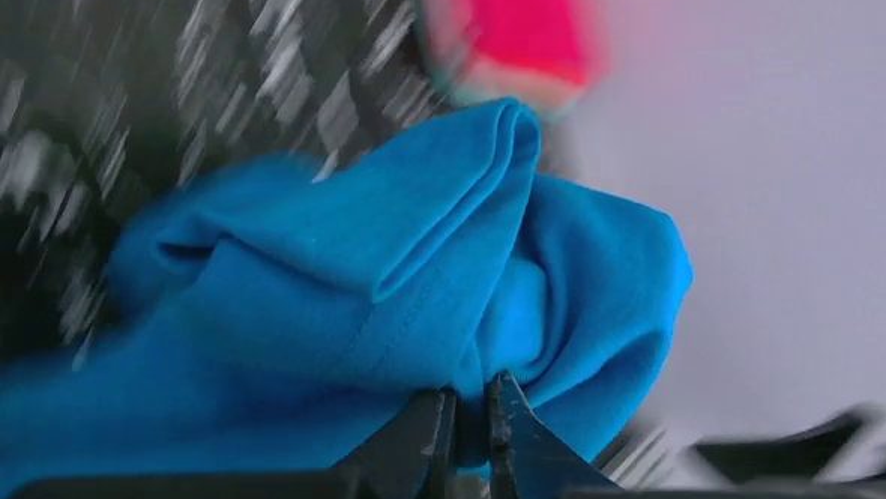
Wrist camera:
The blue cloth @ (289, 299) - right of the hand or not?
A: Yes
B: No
B
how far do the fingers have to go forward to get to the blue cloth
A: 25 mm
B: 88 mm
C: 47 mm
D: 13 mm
D
